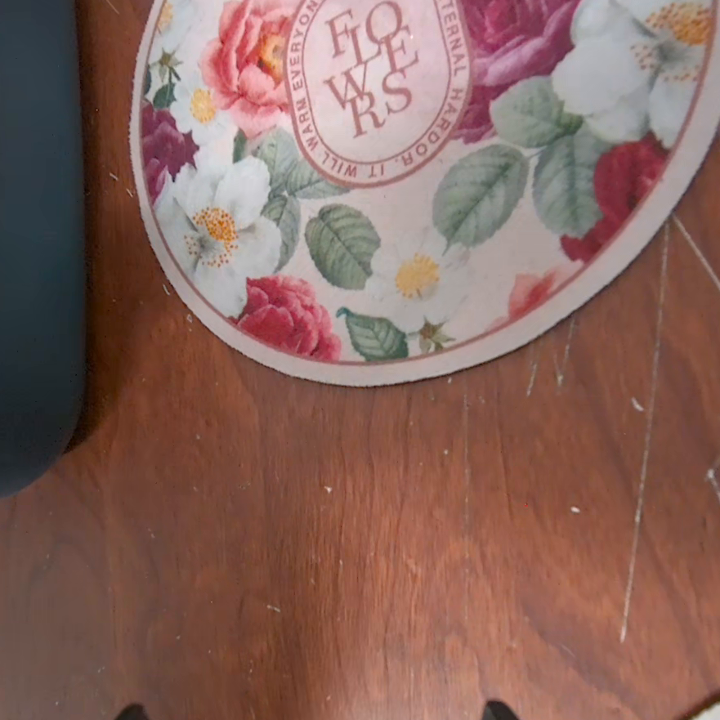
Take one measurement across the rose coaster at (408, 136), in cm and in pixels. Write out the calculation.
Actual size ≈ 17.0 cm
Edges: (133, 164), (699, 164)
Size in the image = 699 - 133 = 566 px
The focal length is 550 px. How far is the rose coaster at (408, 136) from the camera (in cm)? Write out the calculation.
Distance from the camera = focal length × actual size / size in the image = 550 × 17.0 / 566 = 16.5 cm
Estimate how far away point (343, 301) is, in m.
0.165
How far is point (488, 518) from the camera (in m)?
0.151
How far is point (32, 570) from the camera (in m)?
0.210
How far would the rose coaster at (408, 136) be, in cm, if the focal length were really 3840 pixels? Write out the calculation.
Distance from the camera = focal length × actual size / size in the image = 3840 × 17.0 / 566 = 115.3 cm
